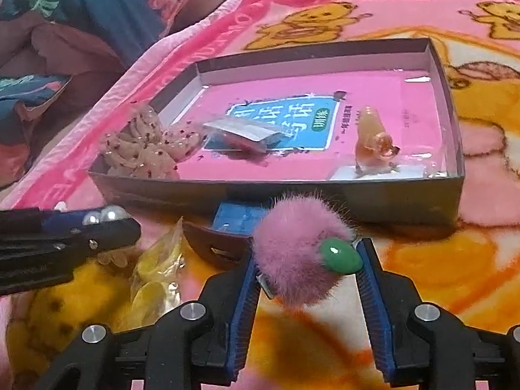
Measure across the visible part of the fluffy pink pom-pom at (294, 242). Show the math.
Real size ≈ 3.7 cm
Opposite edges: (265, 215), (336, 282)
Size in the image = sqrt((336 - 265)^2 + (282 - 215)^2) = 98 px
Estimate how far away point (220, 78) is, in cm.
42.0
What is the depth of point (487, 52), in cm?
36.6
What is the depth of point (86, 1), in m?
0.43
